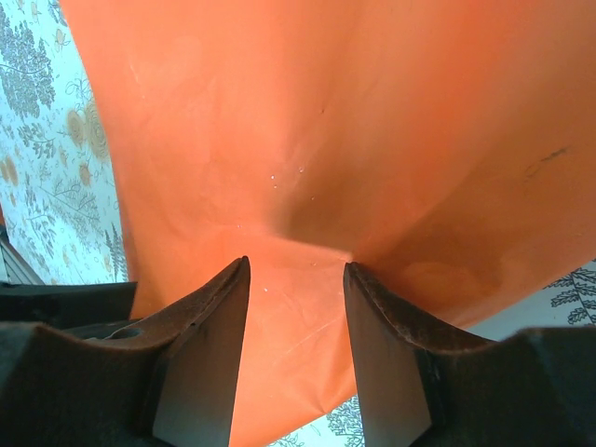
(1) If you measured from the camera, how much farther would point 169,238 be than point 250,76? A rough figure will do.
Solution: Roughly 69mm.
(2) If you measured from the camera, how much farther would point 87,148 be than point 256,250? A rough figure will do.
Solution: Roughly 121mm.
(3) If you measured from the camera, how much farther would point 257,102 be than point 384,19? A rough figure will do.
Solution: Roughly 39mm.
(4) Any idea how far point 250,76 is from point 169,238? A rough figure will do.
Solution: Roughly 113mm.
